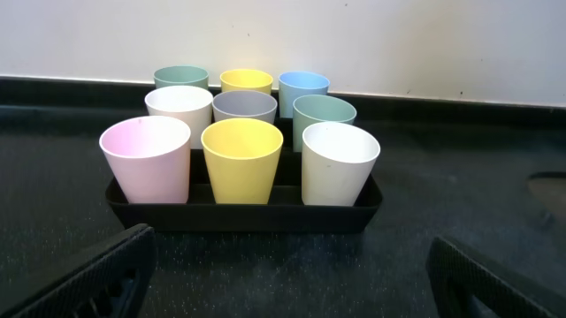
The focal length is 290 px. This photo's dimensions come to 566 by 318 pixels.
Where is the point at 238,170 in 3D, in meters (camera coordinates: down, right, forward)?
(0.009, -0.032, 0.240)

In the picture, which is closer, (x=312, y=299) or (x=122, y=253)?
(x=122, y=253)

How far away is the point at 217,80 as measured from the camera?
0.47 m

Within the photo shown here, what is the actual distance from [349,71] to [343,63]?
19 mm

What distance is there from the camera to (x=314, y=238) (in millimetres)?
284

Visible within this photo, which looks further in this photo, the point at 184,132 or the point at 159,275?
the point at 184,132

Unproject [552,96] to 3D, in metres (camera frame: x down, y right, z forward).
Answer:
(-0.118, 0.515, 0.531)

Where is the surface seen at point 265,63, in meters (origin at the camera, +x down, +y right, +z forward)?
(-0.154, -0.017, 0.455)

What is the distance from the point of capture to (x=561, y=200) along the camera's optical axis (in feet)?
1.23

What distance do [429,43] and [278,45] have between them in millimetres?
245

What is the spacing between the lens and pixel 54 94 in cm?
45.7

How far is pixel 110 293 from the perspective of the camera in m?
0.08

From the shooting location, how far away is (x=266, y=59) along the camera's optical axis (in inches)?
17.82

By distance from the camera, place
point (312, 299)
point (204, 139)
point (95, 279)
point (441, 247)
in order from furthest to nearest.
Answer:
1. point (204, 139)
2. point (312, 299)
3. point (441, 247)
4. point (95, 279)

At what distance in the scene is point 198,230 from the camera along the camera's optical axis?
10.96 inches

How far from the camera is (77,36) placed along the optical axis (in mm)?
423

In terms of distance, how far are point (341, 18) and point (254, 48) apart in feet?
0.46

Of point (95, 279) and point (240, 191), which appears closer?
point (95, 279)

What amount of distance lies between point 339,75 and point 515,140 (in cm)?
35.6

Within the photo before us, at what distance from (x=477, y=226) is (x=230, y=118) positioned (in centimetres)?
29.8

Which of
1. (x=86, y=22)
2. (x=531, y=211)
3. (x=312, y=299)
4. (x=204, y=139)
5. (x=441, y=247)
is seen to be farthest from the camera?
(x=86, y=22)

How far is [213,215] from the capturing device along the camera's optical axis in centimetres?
26.8

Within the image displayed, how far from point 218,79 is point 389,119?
303 mm
